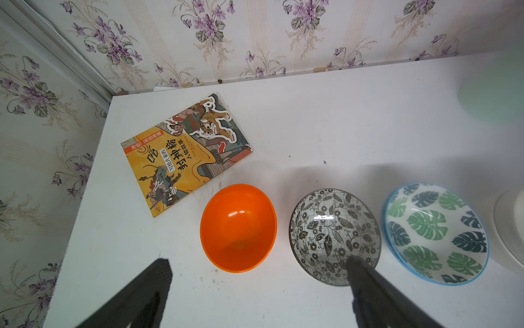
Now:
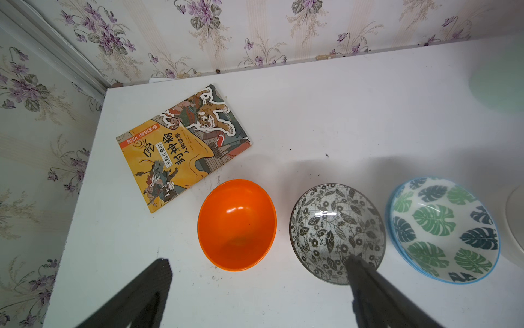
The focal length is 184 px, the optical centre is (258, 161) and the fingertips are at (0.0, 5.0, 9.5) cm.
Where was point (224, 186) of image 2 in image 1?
[226, 191]
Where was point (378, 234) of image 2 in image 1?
[374, 237]
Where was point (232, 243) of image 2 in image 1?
[233, 246]
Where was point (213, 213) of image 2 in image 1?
[215, 216]
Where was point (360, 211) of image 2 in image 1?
[356, 215]
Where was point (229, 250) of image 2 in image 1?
[230, 253]
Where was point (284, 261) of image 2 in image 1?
[284, 264]
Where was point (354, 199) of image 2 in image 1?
[350, 204]
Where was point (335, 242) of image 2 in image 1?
[332, 246]
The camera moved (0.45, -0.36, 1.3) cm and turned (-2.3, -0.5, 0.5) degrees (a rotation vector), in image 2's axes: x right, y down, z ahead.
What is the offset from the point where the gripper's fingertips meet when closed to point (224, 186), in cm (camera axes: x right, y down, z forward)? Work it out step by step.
Same point in image 1: (226, 191)
Lens distortion: small
Corrected for the turn = (226, 191) rotated by (2.3, 0.5, -0.5) degrees = (228, 184)
Shift in x = 228 − 224 = 4 px, too small to triangulate
Estimated depth ≈ 27.6 cm
Right of the camera ≈ -5.1 cm
Down from the camera ≈ 3.5 cm
Offset = (right, down, depth) − fingertips = (-5.1, 3.5, 27.6) − (0.0, 5.0, 9.5) = (-5.1, -1.5, 18.1) cm
Would the fingertips close on that exact spot? no
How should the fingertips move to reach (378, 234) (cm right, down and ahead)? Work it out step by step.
Same point in image 1: (374, 237)
Lens distortion: small
Corrected for the turn = (374, 237) rotated by (2.3, 0.5, -0.5) degrees = (375, 228)
Shift in y = 228 − 234 = -6 px, too small to triangulate
Estimated depth ≈ 23.3 cm
Right of the camera ≈ 15.2 cm
Down from the camera ≈ 8.6 cm
Offset = (right, down, depth) − fingertips = (15.2, 8.6, 23.3) − (0.0, 5.0, 9.5) = (15.2, 3.6, 13.8) cm
Would the fingertips close on that exact spot? no
